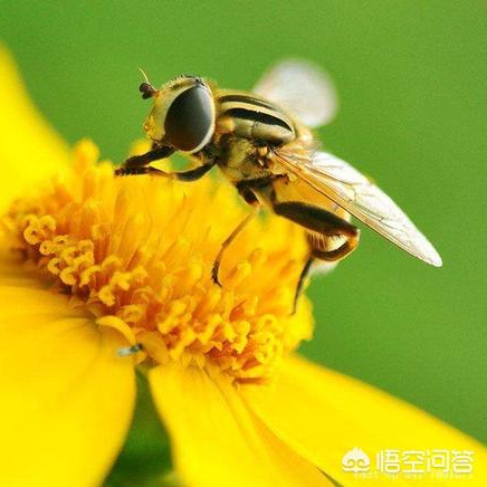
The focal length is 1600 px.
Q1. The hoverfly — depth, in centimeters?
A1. 5.7cm

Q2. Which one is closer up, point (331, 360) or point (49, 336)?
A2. Point (49, 336)

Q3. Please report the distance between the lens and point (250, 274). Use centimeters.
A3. 5.7cm

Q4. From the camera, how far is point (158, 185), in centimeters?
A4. 5.8cm

